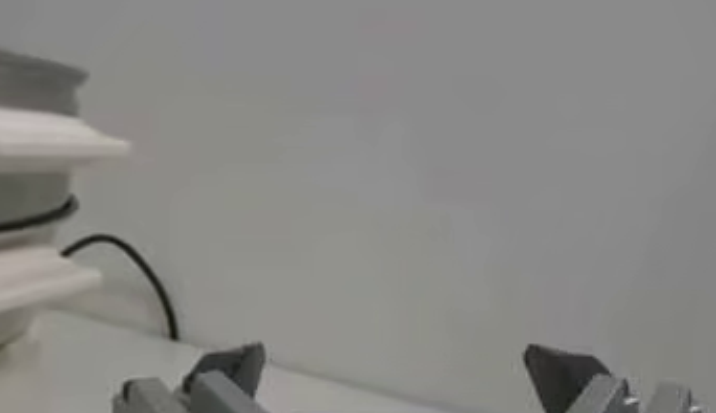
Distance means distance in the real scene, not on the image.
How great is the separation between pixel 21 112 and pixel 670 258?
42.8 centimetres

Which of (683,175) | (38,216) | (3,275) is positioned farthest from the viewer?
(683,175)

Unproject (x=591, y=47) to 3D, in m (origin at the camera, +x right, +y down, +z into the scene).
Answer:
(0.171, -0.117, 0.498)

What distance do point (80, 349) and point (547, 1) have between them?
1.516 feet

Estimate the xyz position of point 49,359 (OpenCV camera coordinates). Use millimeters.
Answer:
(-242, 120, 540)

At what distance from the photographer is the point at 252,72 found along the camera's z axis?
0.582 metres

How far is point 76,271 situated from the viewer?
29.9 cm

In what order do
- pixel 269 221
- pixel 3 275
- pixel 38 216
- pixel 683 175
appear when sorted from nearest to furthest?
pixel 3 275 → pixel 38 216 → pixel 683 175 → pixel 269 221

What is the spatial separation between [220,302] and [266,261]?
0.060 metres

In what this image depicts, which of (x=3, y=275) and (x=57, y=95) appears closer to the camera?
(x=3, y=275)

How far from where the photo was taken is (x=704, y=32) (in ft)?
1.553

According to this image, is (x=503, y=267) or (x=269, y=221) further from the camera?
(x=269, y=221)

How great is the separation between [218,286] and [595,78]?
1.167ft

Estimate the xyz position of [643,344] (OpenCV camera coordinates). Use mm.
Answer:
(211, 102, 503)

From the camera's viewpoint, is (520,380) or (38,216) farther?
(520,380)

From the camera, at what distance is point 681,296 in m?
0.492

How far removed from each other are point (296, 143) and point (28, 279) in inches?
12.68

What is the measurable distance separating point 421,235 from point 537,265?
0.092m

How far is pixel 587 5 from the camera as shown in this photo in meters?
0.496

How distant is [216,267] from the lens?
1.988 ft

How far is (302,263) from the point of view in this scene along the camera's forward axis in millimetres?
580

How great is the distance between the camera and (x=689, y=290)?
0.490m

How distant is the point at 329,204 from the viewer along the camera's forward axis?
1.868 feet
